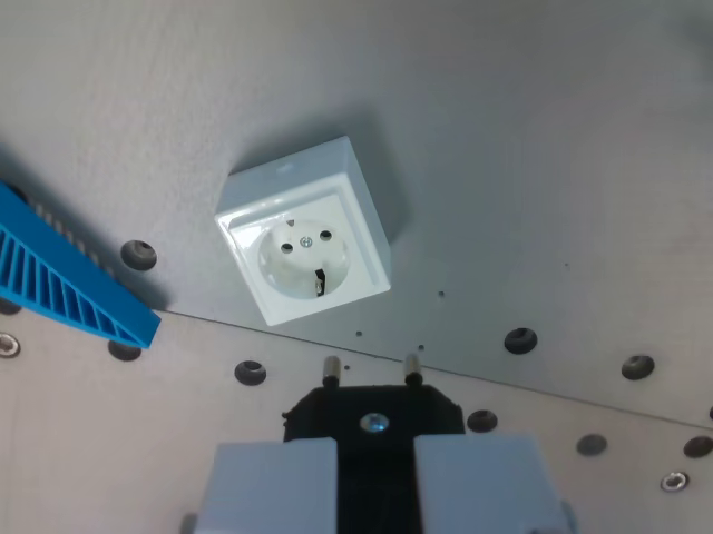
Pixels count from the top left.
<question>Compute the depth of the spot at pixel 61,225 in camera coordinates.</question>
<answer>13.4 inches</answer>
<question>camera to the spot at pixel 181,335 distance pls</question>
<answer>14.7 inches</answer>
<question>I want the one farther from the camera, the spot at pixel 69,80 or the spot at pixel 478,307.</question>
<answer>the spot at pixel 478,307</answer>
<question>Compared with the spot at pixel 304,134, is the spot at pixel 591,457 farther from the camera? (yes/no)</question>
<answer>yes</answer>
<question>Quick one: depth of the spot at pixel 660,127?</question>
<answer>12.4 inches</answer>
